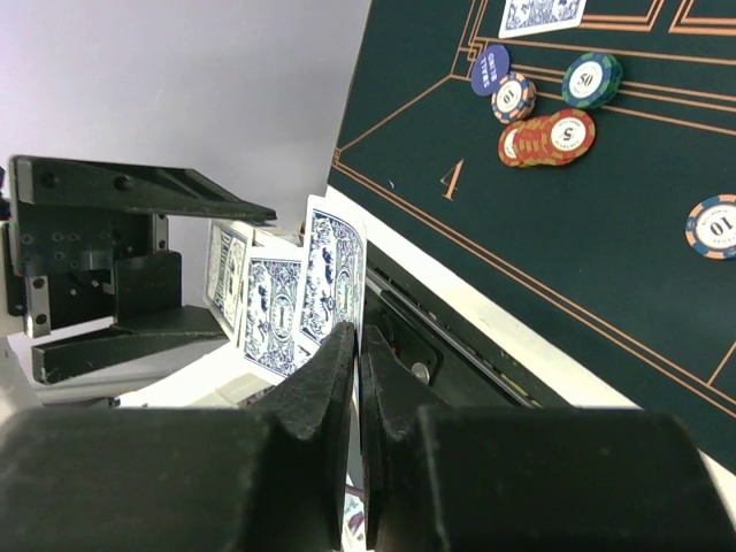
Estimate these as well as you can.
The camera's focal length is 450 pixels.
<question>Distance of the surface at (680, 146) from the lens? Roughly is fine.</question>
<answer>31 cm</answer>
<question>In this picture, how far from the camera is the surface at (453, 162)? Roughly is fine.</question>
<answer>49 cm</answer>
<question>Say the depth of the surface at (30, 257). Roughly is fine.</question>
<answer>23 cm</answer>
<question>Given the surface at (239, 314) and the surface at (392, 62), return the one closer to the camera.</question>
<answer>the surface at (239, 314)</answer>
